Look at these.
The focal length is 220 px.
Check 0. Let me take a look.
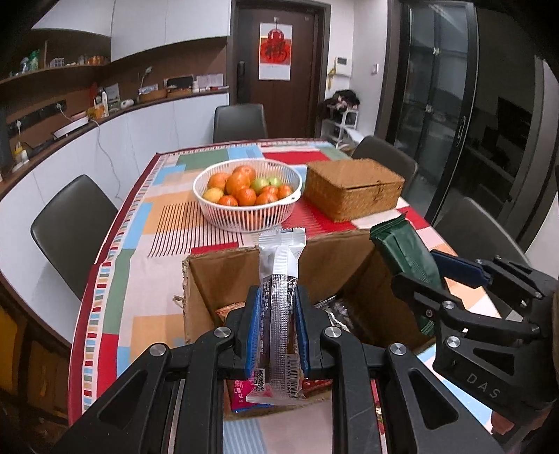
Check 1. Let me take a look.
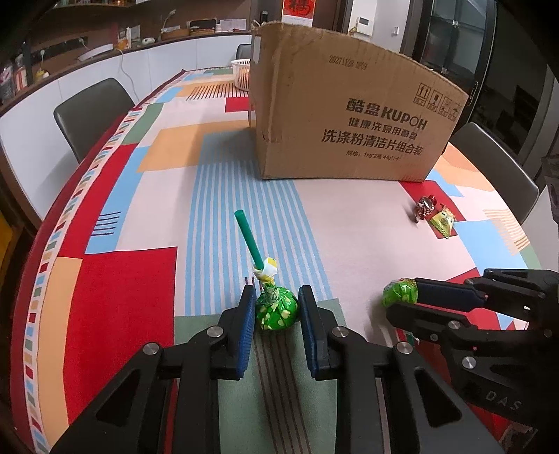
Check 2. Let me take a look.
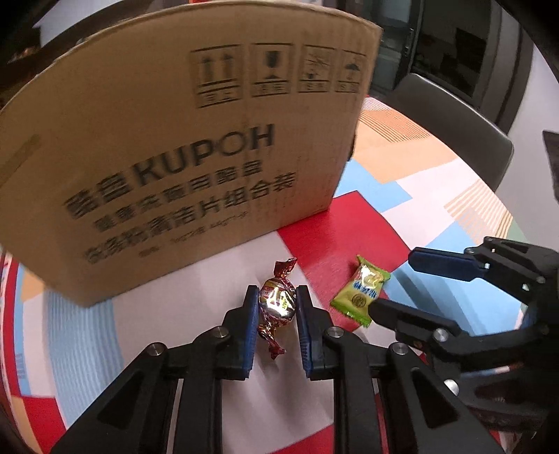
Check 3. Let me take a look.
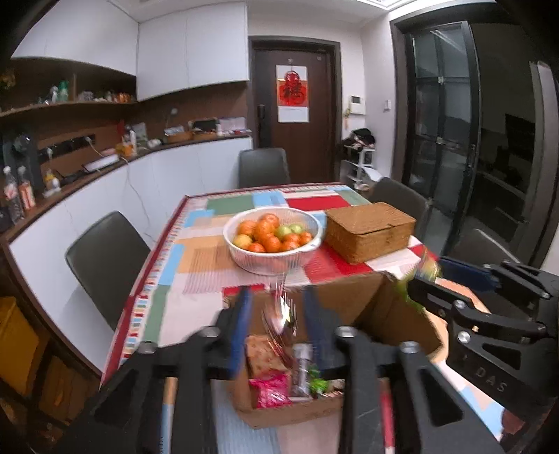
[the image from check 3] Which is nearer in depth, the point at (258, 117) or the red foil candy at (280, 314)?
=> red foil candy at (280, 314)
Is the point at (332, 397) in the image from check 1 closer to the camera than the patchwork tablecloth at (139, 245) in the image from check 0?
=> Yes.
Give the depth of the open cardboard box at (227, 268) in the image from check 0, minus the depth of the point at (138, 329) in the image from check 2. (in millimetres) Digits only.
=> 96
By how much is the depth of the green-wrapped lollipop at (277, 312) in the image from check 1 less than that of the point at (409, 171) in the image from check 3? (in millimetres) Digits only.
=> 1500
